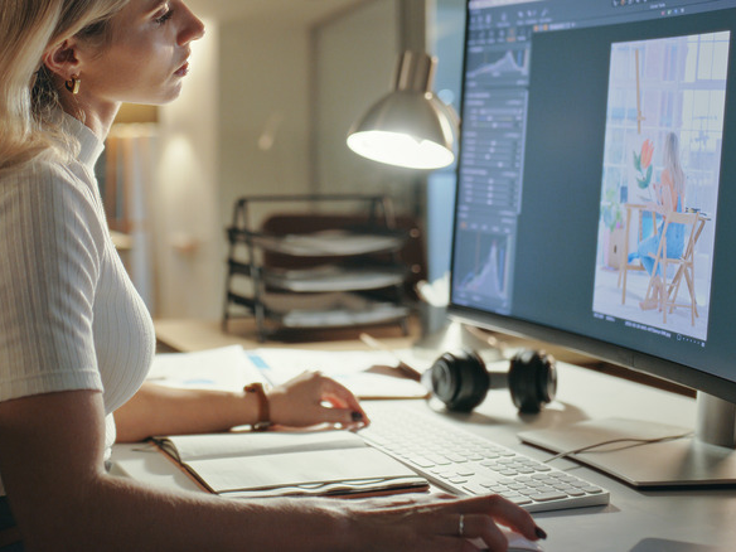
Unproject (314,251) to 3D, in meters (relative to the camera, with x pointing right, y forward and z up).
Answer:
(-0.12, 2.01, 0.05)

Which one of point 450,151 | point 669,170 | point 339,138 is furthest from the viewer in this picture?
point 339,138

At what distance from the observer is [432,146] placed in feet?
4.77

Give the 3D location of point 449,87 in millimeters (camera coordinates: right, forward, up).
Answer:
(280, 3228, 651)

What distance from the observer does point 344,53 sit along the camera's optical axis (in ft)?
13.9

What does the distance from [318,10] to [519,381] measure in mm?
3296

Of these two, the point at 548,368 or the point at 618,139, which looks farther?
the point at 548,368

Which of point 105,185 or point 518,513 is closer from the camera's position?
point 518,513

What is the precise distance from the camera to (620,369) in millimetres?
1655

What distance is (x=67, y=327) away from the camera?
0.72m

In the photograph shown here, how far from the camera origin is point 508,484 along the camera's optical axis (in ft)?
2.99

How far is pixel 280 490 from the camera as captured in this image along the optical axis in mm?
886

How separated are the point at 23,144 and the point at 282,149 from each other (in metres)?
3.76

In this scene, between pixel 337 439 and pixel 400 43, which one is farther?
pixel 400 43

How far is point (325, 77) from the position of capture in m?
4.45

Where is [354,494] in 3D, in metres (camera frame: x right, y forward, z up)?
(-0.01, 0.90, -0.21)

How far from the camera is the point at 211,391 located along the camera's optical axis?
1.19 meters

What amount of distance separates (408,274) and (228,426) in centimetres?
114

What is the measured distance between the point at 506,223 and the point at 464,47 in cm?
26

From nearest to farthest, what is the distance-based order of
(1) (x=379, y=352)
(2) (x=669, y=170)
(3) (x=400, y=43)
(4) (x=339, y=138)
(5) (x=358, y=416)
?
(2) (x=669, y=170), (5) (x=358, y=416), (1) (x=379, y=352), (3) (x=400, y=43), (4) (x=339, y=138)

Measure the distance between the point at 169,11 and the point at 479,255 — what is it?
0.55 meters

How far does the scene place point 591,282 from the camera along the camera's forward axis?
1.11 meters

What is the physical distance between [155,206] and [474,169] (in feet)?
14.3
